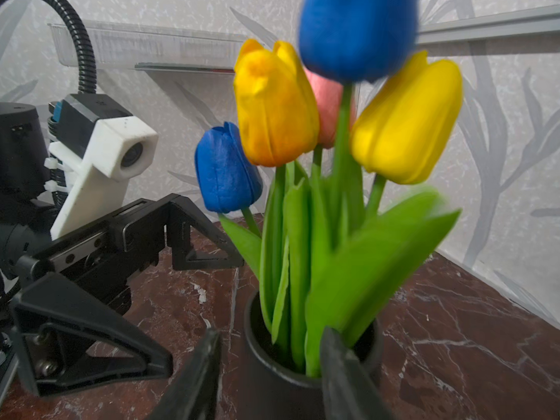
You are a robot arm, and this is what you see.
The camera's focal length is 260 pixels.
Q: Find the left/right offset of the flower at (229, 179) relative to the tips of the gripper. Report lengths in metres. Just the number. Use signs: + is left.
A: +0.018
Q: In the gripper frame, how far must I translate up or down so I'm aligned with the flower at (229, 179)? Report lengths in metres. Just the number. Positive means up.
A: +0.030
